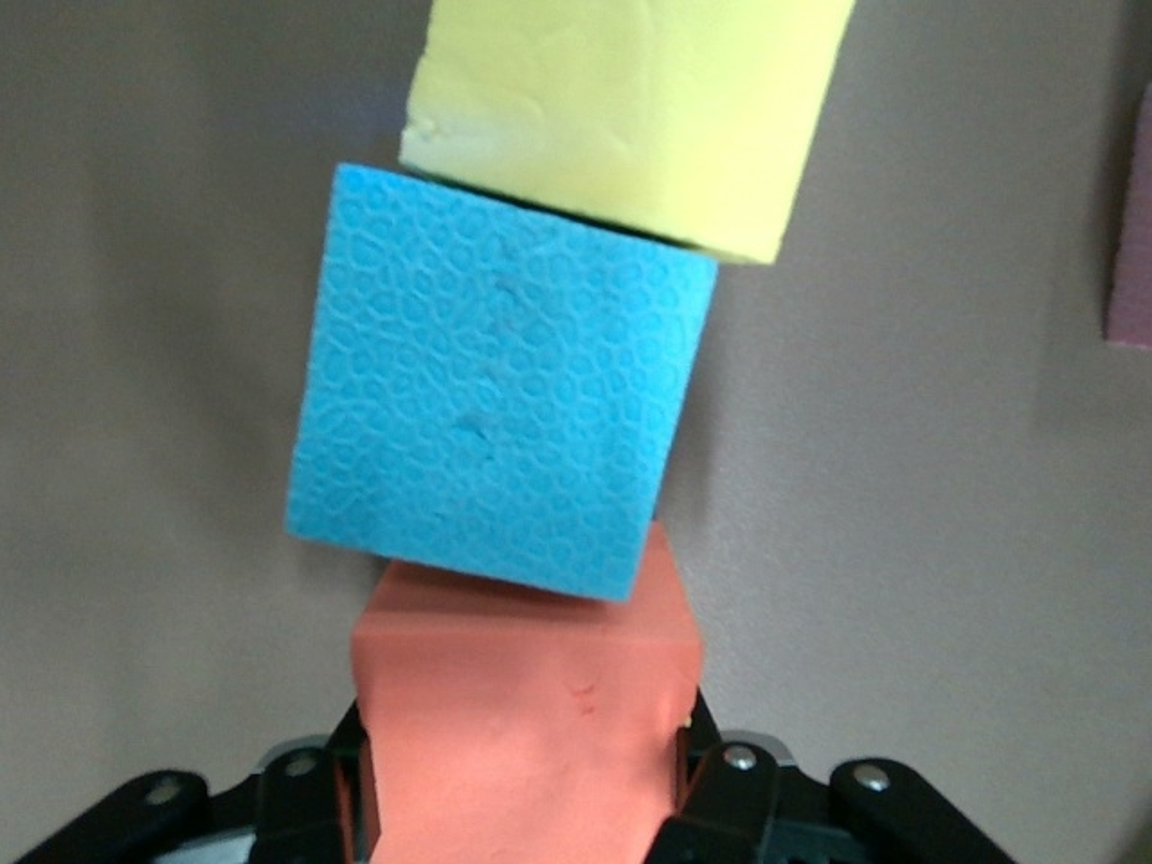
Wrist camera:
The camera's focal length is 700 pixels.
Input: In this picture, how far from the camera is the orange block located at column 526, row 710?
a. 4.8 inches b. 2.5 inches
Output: a. 4.8 inches
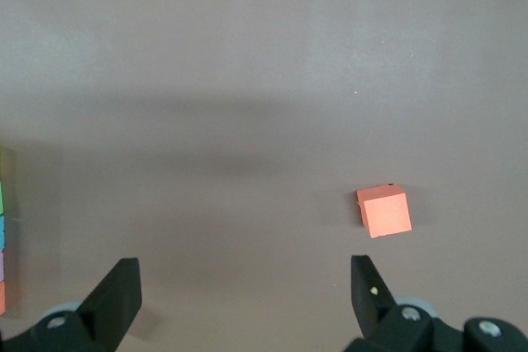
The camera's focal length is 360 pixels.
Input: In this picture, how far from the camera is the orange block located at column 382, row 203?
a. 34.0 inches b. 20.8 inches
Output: b. 20.8 inches
